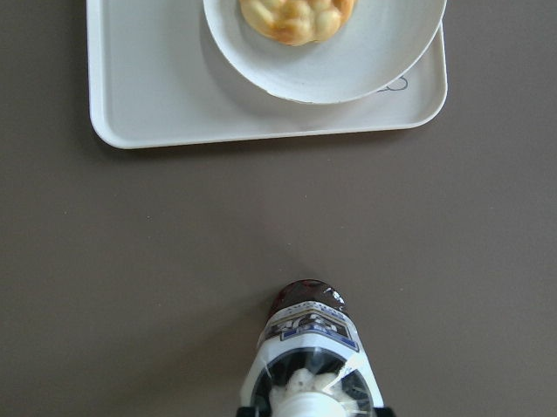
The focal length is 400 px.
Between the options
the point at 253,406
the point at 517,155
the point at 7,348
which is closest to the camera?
the point at 253,406

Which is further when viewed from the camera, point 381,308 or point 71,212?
point 71,212

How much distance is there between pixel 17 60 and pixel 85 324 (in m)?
0.253

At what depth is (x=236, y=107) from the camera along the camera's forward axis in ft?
1.168

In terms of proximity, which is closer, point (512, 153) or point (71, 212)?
point (512, 153)

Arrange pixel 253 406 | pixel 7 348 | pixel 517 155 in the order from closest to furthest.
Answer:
pixel 253 406, pixel 517 155, pixel 7 348

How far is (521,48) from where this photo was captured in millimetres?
342

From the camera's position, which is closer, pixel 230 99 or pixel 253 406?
pixel 253 406

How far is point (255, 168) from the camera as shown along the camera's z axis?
35.5cm

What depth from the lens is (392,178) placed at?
0.346 m

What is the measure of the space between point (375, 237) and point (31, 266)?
309 millimetres

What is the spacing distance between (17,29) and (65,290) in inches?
9.78

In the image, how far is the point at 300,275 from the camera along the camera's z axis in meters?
0.348

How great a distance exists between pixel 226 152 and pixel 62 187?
0.504 feet

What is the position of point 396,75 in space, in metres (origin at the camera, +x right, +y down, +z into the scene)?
(0.095, -0.107, 0.322)

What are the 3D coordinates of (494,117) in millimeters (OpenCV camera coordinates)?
(183, -77, 341)

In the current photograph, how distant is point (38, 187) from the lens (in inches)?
14.51

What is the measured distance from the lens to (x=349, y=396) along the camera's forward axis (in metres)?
0.167

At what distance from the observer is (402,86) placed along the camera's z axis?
1.135ft

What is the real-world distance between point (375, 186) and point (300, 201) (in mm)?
66

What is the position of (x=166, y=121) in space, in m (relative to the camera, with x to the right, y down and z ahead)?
(-0.100, -0.078, 0.360)

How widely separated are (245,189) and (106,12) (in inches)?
8.19

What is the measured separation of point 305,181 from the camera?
35.1 centimetres
